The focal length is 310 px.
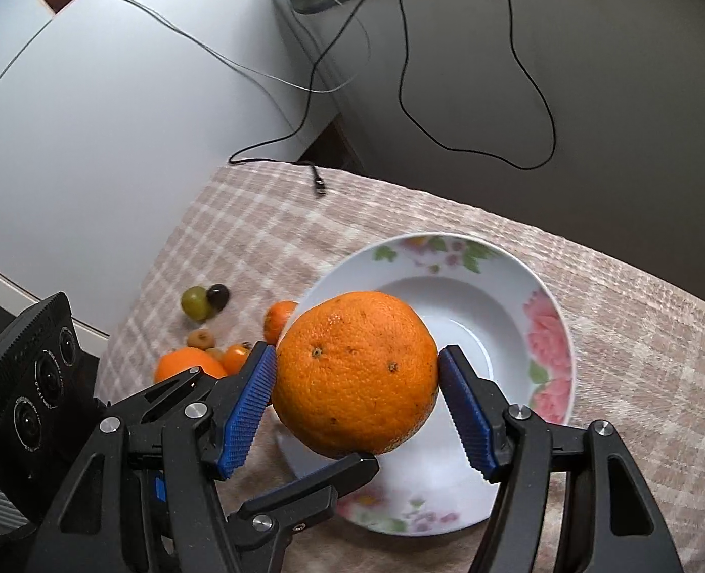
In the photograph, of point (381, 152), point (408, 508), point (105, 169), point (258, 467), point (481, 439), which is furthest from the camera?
point (381, 152)

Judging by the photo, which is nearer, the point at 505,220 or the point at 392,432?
the point at 392,432

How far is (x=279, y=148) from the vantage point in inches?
21.06

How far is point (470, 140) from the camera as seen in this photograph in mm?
472

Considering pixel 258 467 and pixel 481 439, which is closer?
pixel 481 439

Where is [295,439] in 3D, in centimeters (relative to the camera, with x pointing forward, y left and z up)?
(17.2, 3.5, -9.4)

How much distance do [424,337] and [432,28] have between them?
42.0 centimetres

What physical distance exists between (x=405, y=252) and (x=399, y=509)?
0.515ft

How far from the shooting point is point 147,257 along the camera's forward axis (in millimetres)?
415

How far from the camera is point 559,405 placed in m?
0.122

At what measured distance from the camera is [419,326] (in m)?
0.121

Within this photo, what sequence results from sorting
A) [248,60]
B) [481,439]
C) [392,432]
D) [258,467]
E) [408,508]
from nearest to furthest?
1. [481,439]
2. [392,432]
3. [408,508]
4. [258,467]
5. [248,60]

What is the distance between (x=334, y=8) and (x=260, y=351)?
509mm

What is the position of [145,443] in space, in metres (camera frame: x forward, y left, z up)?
(0.064, 0.057, -0.044)

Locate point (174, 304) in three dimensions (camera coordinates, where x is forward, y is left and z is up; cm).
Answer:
(32.8, 21.1, -2.4)

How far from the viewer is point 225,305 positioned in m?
0.293

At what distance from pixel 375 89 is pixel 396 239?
0.423 meters

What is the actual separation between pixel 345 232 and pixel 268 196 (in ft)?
0.423

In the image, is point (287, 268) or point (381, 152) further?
point (381, 152)

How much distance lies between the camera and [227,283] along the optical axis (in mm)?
305

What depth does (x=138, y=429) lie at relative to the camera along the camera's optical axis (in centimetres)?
6.8

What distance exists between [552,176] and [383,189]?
35.7 centimetres

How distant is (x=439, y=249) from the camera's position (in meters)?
0.190
